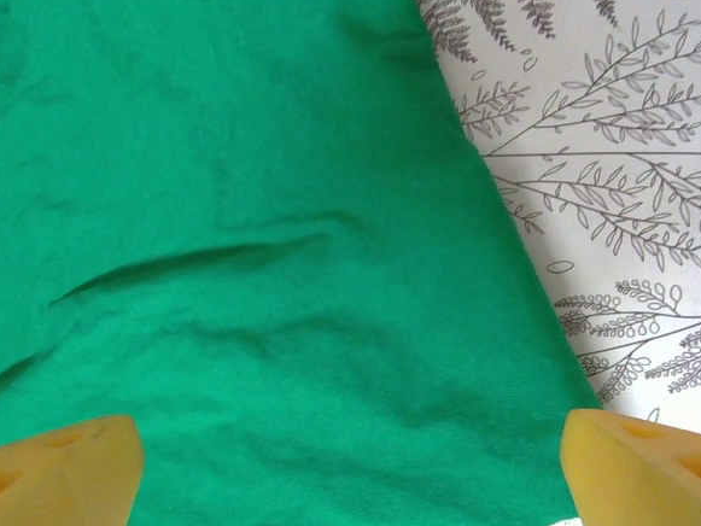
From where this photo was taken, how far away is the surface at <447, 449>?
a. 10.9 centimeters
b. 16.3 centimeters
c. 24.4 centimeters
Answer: b
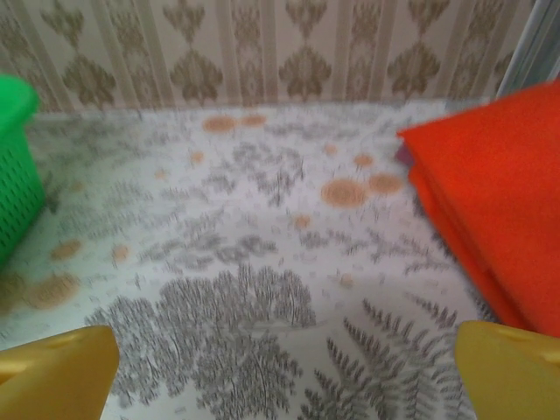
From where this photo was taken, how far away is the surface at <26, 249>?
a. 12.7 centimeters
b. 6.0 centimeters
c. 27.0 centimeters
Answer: c
